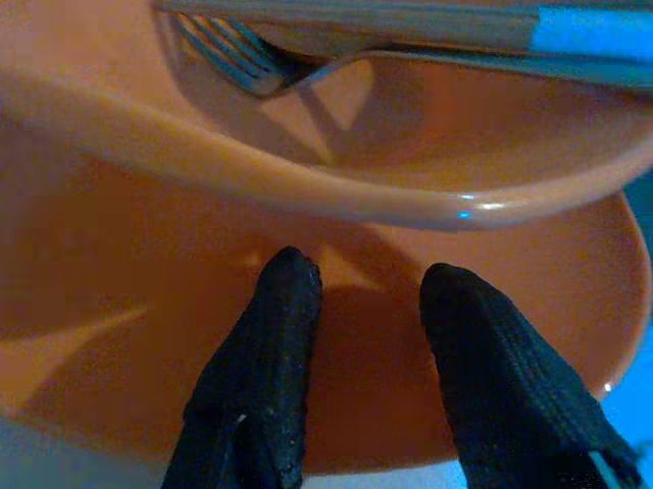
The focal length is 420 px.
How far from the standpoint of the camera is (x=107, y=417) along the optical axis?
7.9 cm

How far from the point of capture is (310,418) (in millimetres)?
85

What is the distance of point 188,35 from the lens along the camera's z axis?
0.127 m

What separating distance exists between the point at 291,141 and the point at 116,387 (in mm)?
84

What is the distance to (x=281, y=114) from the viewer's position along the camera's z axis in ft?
0.437

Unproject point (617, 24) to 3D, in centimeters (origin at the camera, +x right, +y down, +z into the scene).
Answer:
(4.5, -3.5, 6.5)

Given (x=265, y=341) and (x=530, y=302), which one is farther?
(x=530, y=302)

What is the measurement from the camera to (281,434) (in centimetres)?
6.1

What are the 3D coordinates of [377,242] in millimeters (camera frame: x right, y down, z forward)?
(13, 0, 120)

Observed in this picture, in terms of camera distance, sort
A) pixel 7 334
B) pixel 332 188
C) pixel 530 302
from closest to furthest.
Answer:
pixel 332 188 < pixel 7 334 < pixel 530 302

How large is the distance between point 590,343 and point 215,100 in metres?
0.125

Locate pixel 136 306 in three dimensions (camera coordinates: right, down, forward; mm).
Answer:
(-46, 14, 96)

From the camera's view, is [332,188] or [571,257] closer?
[332,188]

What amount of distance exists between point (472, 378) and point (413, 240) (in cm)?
5.6

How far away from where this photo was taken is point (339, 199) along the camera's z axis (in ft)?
0.180

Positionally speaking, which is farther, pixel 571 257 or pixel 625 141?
pixel 571 257

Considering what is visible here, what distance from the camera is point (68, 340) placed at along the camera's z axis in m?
0.088

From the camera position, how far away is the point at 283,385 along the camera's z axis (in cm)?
6.4

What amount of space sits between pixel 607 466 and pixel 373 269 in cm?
7.0

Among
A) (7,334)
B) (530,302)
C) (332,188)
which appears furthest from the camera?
(530,302)

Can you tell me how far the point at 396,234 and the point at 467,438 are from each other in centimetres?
6.2

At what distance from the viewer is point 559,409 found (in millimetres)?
58

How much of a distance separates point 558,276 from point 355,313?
5.9 centimetres
